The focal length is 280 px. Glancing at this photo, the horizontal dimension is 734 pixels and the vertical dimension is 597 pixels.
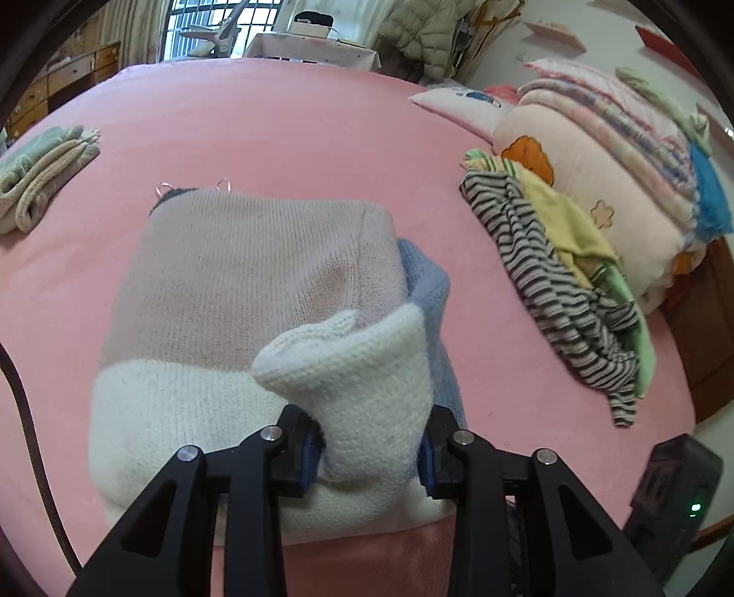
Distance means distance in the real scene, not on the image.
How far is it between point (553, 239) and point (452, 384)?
0.42 metres

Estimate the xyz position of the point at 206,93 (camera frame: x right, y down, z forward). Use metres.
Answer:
(-0.368, -0.502, 0.423)

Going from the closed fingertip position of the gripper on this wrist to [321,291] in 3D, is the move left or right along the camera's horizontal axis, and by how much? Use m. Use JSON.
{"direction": "left", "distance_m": 0.026}

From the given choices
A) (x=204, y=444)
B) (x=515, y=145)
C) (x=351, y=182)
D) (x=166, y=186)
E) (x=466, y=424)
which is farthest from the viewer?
(x=515, y=145)

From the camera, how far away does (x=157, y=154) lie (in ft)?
0.89

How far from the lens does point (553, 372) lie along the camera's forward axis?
0.937ft

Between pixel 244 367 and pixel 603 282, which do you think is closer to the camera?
pixel 244 367

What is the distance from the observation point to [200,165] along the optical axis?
0.934 feet

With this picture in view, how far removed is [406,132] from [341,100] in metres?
0.20

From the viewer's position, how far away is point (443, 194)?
0.44 m

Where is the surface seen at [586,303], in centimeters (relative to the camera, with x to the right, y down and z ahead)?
(28.9, -1.1, 28.8)

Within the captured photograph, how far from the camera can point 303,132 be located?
40.6 centimetres

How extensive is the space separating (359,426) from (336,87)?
919 mm

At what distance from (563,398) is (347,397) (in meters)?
0.32

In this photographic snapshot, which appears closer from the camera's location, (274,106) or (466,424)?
(466,424)

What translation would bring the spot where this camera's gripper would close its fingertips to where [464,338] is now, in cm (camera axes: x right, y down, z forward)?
(9.9, -0.9, 13.9)

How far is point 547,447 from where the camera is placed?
0.22 meters

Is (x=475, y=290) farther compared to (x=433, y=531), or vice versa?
(x=475, y=290)

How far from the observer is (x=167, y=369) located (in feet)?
0.37

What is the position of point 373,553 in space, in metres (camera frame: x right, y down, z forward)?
(0.005, 0.156, 0.133)

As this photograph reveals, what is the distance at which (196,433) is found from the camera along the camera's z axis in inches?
3.97

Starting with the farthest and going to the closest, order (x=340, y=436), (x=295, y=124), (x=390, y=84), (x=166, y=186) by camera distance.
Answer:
(x=390, y=84) → (x=295, y=124) → (x=166, y=186) → (x=340, y=436)

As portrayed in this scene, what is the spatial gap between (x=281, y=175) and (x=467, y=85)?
2242 mm

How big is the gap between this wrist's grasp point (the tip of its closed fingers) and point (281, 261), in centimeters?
9.5

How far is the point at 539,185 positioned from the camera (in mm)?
456

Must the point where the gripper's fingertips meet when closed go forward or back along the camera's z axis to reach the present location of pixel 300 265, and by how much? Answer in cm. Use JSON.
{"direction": "forward", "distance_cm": 4.2}

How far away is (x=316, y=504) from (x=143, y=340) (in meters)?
0.12
